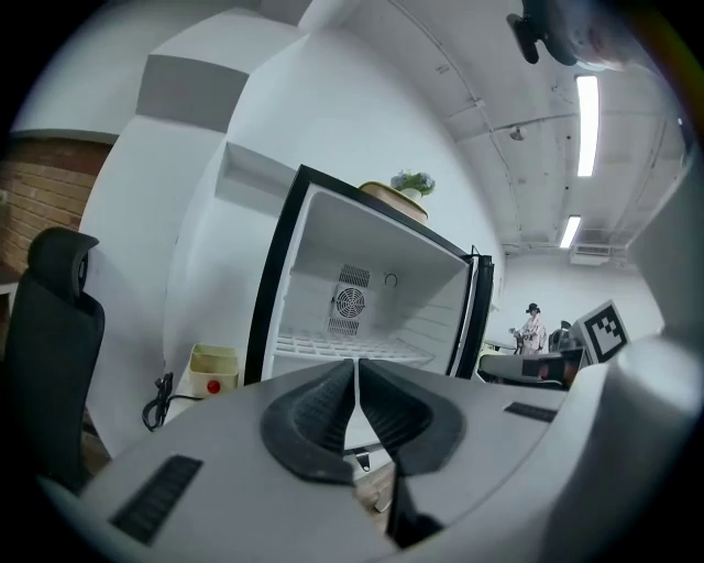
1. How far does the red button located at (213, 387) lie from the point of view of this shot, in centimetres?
25.3 cm, roughly.
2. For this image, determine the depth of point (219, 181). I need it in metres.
I'd say 0.461 m.
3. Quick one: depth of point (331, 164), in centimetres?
Point (331, 164) sits about 56.7 cm away.
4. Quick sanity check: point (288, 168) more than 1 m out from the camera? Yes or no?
No.
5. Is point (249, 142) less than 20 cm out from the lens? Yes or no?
No.
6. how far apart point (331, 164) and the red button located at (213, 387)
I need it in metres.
Around 0.776 m, point to point.
